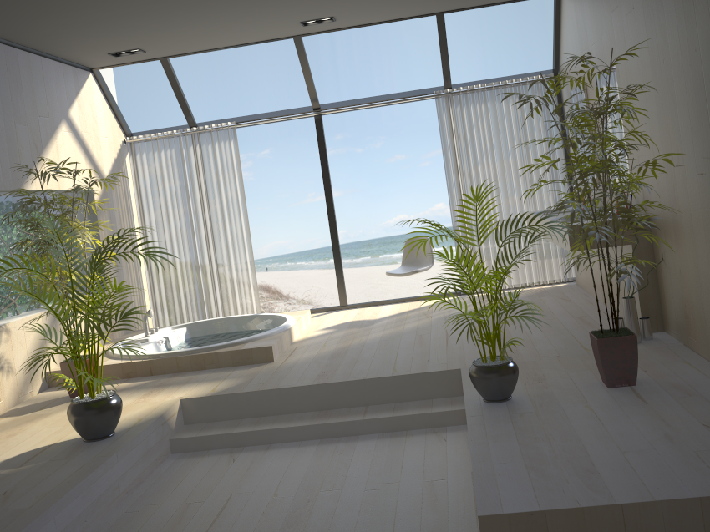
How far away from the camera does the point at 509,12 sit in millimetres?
16775

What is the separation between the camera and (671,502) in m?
2.58

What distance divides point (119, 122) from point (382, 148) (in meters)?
10.7

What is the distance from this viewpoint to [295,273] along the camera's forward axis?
58.8ft

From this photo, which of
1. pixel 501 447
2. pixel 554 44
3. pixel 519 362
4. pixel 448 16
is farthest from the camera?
pixel 448 16

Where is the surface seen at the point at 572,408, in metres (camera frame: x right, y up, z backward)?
(1.05, -0.69, -3.65)

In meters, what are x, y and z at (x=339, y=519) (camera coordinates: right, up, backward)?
(-0.07, -1.13, -3.42)

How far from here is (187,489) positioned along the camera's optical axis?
4.05m

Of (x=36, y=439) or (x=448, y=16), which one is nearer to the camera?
(x=36, y=439)

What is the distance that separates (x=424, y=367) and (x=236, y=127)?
3937 millimetres

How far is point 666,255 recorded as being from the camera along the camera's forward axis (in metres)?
4.61

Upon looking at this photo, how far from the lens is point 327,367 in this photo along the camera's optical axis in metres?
5.24

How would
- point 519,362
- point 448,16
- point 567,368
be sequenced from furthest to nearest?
point 448,16
point 519,362
point 567,368

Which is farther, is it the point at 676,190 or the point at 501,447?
the point at 676,190

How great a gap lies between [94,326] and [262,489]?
122cm

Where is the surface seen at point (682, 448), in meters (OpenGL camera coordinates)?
(1.29, -0.72, -2.98)

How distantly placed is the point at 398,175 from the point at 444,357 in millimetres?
13025

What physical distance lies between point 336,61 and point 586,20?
489 inches

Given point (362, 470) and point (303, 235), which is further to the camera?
point (303, 235)

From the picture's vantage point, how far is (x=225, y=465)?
4.35 meters

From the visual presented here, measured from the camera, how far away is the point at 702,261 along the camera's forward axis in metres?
3.96

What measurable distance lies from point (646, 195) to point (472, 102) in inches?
113

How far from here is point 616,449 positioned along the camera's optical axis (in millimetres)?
3068
